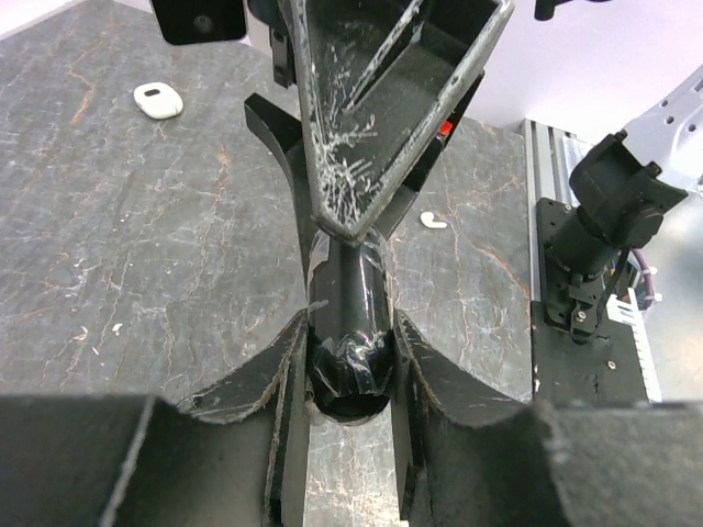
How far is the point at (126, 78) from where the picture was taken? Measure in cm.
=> about 54.5 cm
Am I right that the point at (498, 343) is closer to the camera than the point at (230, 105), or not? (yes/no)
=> yes
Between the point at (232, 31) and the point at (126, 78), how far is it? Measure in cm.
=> about 41.8 cm
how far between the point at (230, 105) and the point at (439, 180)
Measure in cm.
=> about 28.6 cm
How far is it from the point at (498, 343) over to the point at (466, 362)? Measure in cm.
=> about 4.3 cm
